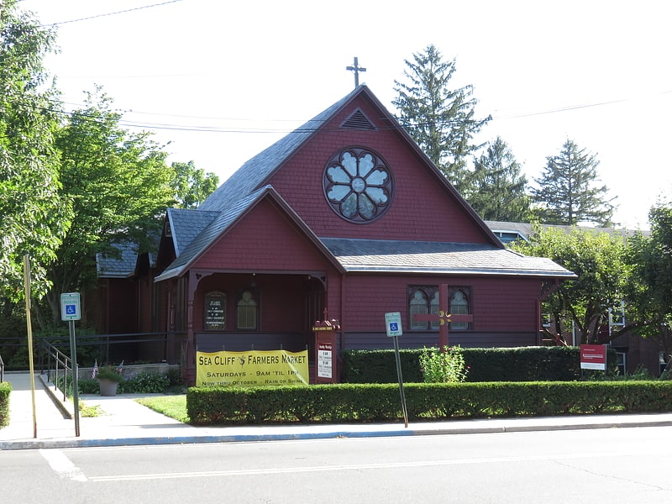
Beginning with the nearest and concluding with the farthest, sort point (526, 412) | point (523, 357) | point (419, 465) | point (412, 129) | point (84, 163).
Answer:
point (419, 465), point (526, 412), point (523, 357), point (84, 163), point (412, 129)

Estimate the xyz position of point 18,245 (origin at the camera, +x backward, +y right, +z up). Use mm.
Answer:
(-20594, -8296, 165)

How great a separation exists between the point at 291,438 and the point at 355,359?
27.7 ft

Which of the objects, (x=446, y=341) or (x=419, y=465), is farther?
(x=446, y=341)

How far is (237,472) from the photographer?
988 centimetres

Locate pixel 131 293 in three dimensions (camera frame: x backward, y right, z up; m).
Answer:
(-34.81, -9.05, -1.84)

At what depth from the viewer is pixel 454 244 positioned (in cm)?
2844

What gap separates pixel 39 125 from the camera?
21422mm

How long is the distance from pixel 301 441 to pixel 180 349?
1135 cm

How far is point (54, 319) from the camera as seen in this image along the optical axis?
3219 centimetres

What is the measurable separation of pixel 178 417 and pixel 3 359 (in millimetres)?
18277

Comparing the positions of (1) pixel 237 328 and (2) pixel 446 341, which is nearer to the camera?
(2) pixel 446 341

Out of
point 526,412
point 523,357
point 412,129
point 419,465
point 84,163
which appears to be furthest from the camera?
point 412,129

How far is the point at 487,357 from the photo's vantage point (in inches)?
934

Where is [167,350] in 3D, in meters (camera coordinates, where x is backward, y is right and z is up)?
(-26.08, -5.58, -3.27)

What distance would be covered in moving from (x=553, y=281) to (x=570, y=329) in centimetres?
1246

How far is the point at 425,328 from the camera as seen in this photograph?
25781 mm

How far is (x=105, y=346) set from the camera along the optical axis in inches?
1197

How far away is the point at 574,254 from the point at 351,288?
11360mm

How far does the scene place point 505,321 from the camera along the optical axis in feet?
86.8

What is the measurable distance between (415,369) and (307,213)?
22.5ft

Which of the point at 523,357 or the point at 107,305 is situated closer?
the point at 523,357

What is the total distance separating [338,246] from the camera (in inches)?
1024
